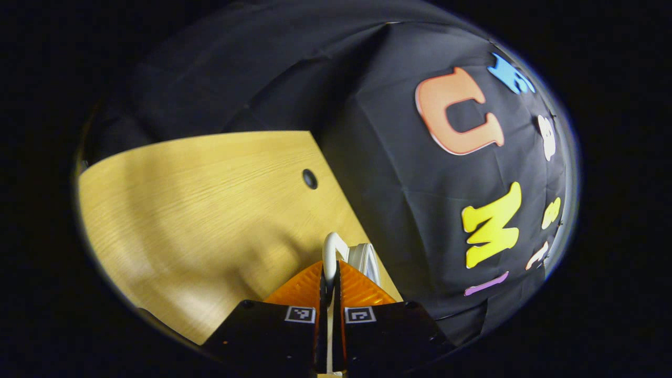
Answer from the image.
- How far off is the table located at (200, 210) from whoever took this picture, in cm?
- Around 12.9 centimetres
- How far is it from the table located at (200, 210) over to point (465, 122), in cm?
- Around 59.1 centimetres
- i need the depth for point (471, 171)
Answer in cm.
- Around 36.4 centimetres
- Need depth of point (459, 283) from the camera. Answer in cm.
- Around 49.6 centimetres
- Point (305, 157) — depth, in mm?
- Around 369 millimetres
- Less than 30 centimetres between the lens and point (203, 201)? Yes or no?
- Yes
